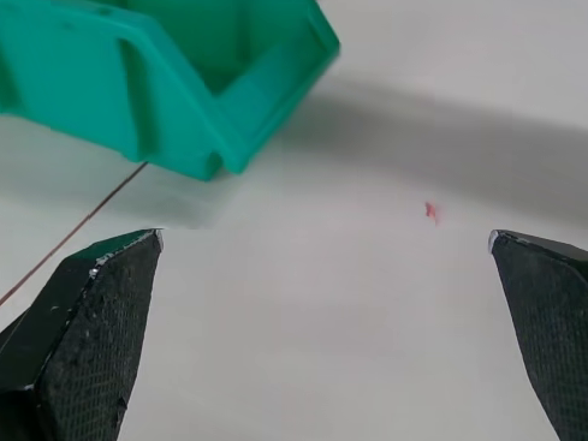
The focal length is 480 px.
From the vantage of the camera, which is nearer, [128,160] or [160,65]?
[160,65]

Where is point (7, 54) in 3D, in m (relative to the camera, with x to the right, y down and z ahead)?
(-0.131, -0.076, 0.210)

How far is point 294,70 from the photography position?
22.9cm

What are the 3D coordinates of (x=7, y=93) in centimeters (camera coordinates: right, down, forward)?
(-14.1, -6.3, 22.8)

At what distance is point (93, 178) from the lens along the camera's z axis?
21.9 centimetres

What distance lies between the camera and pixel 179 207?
212 millimetres

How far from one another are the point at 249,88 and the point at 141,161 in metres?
0.058

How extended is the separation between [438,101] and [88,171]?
7.61 inches

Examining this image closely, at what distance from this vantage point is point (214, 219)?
0.208 m

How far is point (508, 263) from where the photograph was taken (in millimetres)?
97

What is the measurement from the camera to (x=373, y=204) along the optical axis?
8.44 inches

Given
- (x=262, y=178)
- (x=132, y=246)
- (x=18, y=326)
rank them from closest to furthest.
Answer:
(x=18, y=326) < (x=132, y=246) < (x=262, y=178)

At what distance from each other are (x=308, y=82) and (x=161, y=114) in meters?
0.079

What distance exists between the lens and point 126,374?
80mm

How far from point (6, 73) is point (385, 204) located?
0.189 m

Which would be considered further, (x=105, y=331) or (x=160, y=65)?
(x=160, y=65)

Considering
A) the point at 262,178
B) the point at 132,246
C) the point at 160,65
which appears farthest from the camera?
the point at 262,178

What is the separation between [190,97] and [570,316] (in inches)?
5.46

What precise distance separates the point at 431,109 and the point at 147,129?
0.157 m

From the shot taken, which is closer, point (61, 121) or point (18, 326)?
point (18, 326)

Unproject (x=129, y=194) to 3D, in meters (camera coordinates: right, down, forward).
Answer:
(-0.075, -0.012, 0.214)

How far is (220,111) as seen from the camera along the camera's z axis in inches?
7.19

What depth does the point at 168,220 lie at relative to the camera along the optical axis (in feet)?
0.676
